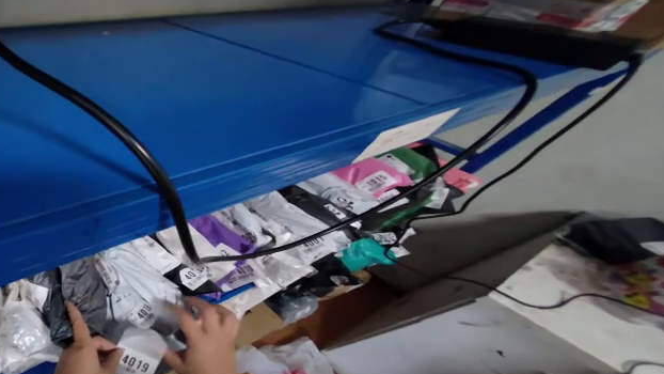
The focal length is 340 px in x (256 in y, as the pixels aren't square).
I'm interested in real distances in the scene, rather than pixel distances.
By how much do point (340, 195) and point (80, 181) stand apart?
2.253ft

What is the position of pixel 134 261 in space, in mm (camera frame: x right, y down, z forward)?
(-256, 154, 472)

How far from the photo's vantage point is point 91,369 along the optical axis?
0.302 m

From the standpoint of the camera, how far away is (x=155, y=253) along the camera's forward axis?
0.498 meters

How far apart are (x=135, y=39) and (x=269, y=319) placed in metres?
1.109

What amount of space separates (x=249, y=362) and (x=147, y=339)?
113.7 centimetres

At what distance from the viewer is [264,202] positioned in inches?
27.51

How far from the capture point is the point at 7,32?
0.941ft

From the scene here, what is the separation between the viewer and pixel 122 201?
143 mm

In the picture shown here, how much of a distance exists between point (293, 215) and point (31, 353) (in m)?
0.525

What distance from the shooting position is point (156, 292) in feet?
1.509

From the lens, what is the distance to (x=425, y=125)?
38.4 cm

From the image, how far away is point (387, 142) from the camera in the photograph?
0.357 m

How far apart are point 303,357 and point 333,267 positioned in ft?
2.664

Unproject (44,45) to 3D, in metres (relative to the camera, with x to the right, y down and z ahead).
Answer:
(-0.264, -0.212, 0.280)

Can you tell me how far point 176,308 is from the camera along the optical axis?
44.5 centimetres

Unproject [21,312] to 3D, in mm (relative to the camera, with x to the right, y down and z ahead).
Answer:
(-354, 230, 323)
